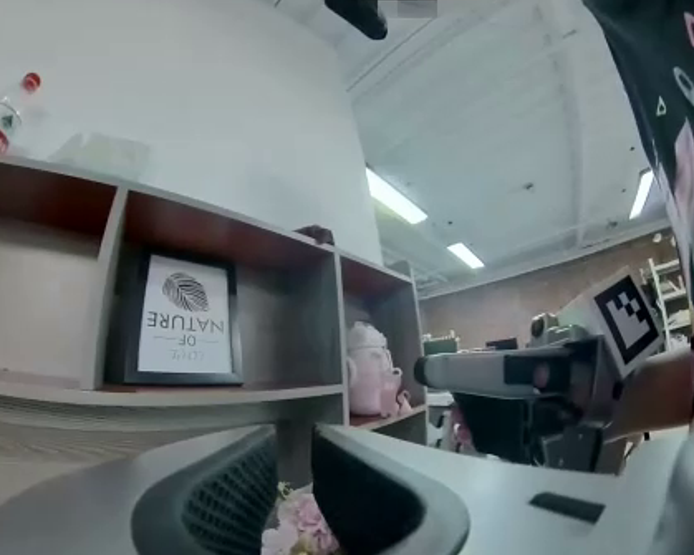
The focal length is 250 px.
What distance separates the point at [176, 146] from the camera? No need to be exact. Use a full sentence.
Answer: The camera sees the point at [176, 146] at a depth of 36 centimeters.
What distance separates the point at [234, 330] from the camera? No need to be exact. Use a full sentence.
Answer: The camera sees the point at [234, 330] at a depth of 34 centimeters.
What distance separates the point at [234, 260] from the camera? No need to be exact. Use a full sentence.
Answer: The camera sees the point at [234, 260] at a depth of 38 centimeters.
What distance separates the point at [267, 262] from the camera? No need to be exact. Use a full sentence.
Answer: The camera sees the point at [267, 262] at a depth of 40 centimeters.
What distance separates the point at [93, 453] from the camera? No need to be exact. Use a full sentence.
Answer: The camera sees the point at [93, 453] at a depth of 16 centimeters.
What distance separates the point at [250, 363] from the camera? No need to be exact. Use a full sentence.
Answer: The camera sees the point at [250, 363] at a depth of 38 centimeters.
